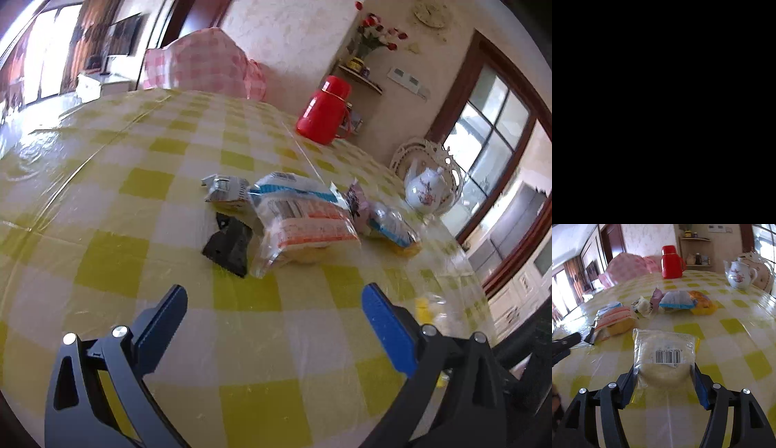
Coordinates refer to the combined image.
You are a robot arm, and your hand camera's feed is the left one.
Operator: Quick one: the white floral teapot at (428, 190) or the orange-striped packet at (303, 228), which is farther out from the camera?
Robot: The white floral teapot
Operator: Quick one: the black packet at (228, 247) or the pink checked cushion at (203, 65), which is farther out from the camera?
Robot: The pink checked cushion
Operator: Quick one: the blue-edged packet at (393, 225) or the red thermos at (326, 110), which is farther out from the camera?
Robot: The red thermos
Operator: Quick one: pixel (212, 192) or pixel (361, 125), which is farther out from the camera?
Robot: Pixel (361, 125)
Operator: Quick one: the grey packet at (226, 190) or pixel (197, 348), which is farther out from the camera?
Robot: The grey packet at (226, 190)
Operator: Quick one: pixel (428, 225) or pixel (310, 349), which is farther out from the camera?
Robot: Pixel (428, 225)
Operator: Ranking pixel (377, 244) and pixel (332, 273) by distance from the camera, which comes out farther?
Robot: Pixel (377, 244)
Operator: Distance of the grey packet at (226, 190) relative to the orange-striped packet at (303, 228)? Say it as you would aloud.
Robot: Nine centimetres
